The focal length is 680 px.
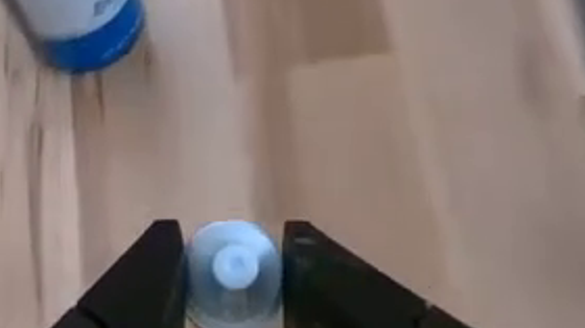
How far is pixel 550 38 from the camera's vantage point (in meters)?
0.19

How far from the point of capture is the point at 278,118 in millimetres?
180

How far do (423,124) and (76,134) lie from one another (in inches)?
3.57

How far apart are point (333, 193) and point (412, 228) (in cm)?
2.1

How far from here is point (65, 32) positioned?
15.5cm

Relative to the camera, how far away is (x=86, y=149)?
0.17 meters

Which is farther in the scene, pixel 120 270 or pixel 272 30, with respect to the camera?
pixel 272 30

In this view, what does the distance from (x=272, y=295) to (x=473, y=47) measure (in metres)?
0.12

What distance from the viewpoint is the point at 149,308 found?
7.2 cm

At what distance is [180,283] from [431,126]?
110 millimetres

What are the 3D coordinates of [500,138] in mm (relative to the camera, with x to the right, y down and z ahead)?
(52, -7, 184)

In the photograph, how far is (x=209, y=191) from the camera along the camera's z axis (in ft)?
0.57

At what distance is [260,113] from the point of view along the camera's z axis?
7.10 inches

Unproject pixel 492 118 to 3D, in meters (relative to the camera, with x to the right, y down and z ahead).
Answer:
(0.050, -0.012, 0.185)

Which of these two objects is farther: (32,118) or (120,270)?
(32,118)

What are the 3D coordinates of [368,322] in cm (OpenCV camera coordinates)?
(0.7, 1.6, 7.3)

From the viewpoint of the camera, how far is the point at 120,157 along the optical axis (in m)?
0.17

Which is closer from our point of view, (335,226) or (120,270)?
(120,270)

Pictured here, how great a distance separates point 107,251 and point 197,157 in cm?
3.3

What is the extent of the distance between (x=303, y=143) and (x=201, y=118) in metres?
0.03

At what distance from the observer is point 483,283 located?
17.2 centimetres
